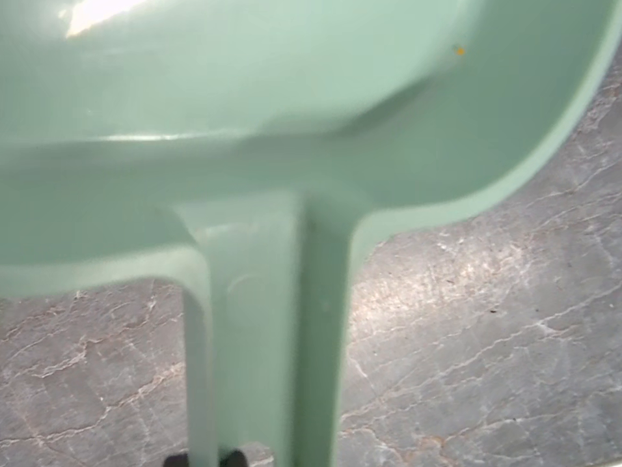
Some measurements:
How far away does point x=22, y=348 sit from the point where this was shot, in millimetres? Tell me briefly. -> Judging by eye, point x=22, y=348 is 230 millimeters from the camera.
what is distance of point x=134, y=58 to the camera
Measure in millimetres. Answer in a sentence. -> The estimated depth of point x=134, y=58 from the camera is 69 millimeters.
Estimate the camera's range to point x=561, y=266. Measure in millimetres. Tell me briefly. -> The camera is separated from point x=561, y=266 by 282 millimeters.
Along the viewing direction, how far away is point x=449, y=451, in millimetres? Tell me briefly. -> The camera is separated from point x=449, y=451 by 293 millimeters.
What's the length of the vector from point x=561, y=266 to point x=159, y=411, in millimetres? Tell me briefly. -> distance from point x=561, y=266 to point x=159, y=411 is roughly 238 millimeters
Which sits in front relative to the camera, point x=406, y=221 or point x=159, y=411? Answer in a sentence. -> Between point x=406, y=221 and point x=159, y=411, the one that comes first in depth is point x=406, y=221.
